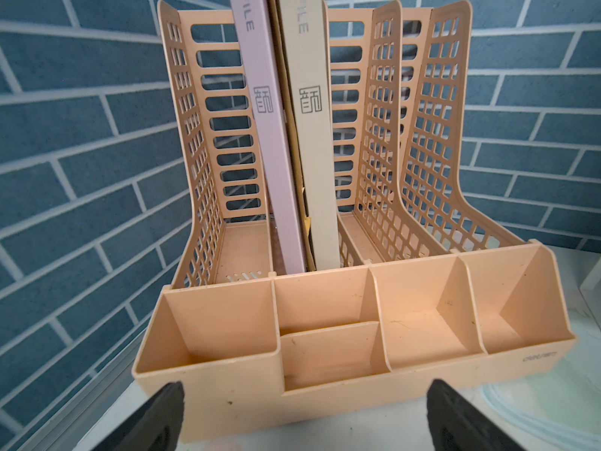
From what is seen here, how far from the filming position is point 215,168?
1.243 feet

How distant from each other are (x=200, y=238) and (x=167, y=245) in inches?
4.51

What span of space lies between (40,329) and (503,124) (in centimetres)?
58.7

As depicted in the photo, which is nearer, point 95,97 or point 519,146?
point 95,97

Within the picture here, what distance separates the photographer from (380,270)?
205 millimetres

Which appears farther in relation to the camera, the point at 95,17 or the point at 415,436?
the point at 95,17

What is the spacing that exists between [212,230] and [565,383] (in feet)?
1.279

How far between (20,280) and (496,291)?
1.411ft

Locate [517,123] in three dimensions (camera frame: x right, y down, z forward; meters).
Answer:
(0.303, -0.132, 0.352)

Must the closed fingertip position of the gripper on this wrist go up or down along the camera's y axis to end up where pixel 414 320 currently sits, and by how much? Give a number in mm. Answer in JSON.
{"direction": "down", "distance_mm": 34}

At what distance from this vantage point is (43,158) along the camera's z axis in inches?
8.66

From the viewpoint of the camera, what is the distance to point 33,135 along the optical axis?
21.3cm

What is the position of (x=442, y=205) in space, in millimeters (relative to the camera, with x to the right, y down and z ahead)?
(194, -25, 342)

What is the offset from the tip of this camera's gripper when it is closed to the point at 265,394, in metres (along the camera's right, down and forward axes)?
(-0.026, 0.052, 0.073)

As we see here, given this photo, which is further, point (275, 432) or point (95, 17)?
point (95, 17)

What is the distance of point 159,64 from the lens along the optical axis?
0.310 m

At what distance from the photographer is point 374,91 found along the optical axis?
0.368 meters

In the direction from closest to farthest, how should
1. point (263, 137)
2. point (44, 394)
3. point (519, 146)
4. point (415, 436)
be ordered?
1. point (263, 137)
2. point (415, 436)
3. point (44, 394)
4. point (519, 146)

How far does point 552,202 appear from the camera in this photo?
1.227 ft

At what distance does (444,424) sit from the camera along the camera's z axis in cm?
7.8

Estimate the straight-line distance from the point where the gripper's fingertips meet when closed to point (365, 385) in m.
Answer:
0.107

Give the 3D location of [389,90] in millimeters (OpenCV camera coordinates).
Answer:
(115, -161, 330)

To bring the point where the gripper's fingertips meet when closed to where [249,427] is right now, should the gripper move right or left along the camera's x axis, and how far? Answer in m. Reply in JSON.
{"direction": "left", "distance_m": 0.040}

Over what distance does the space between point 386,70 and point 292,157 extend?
9.89 inches

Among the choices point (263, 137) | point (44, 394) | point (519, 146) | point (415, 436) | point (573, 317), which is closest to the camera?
point (263, 137)

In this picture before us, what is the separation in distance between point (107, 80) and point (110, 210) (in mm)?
120

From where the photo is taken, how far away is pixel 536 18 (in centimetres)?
30.5
